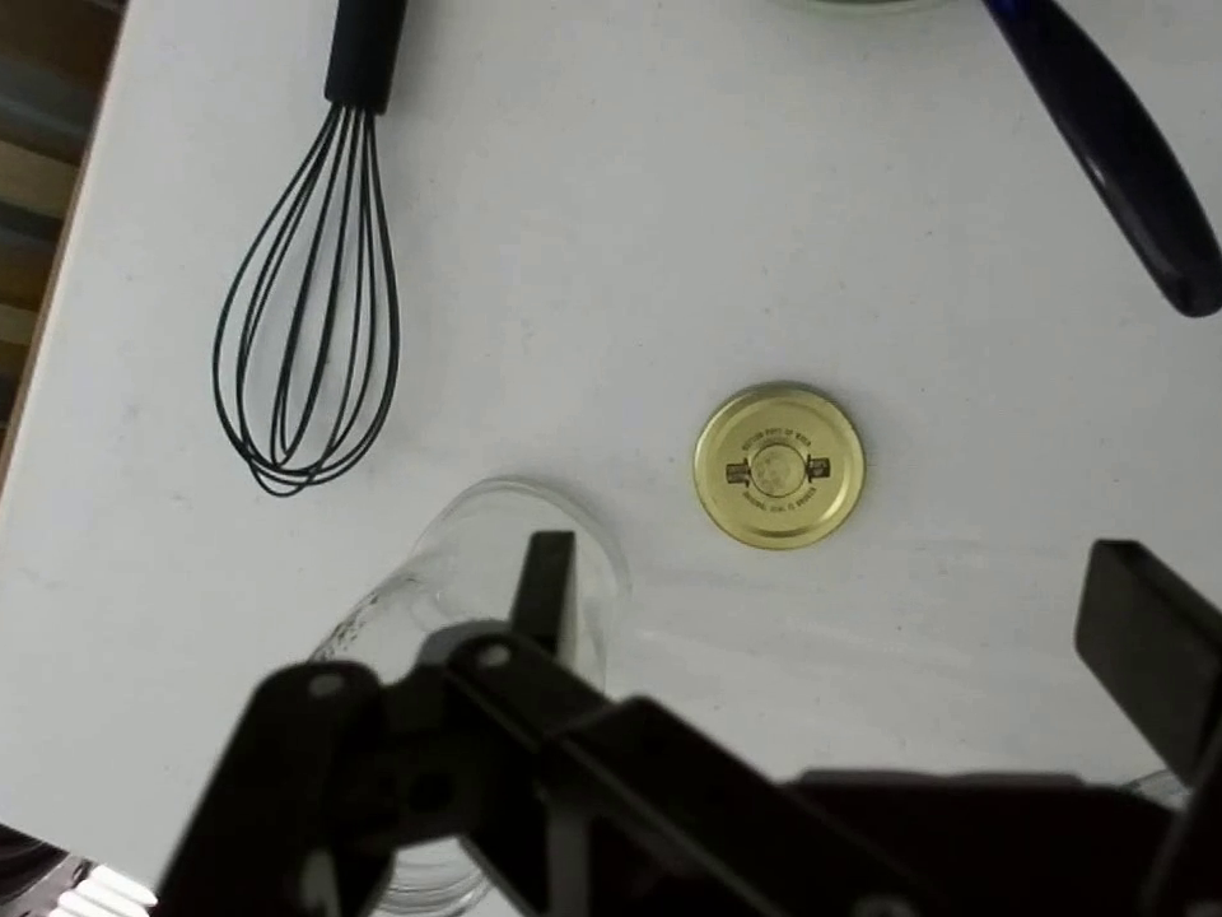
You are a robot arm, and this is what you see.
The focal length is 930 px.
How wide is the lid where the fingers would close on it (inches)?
I'd estimate 2.6 inches.

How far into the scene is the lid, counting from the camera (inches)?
Approximately 14.4 inches.

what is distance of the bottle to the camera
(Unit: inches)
The depth is 14.2 inches.

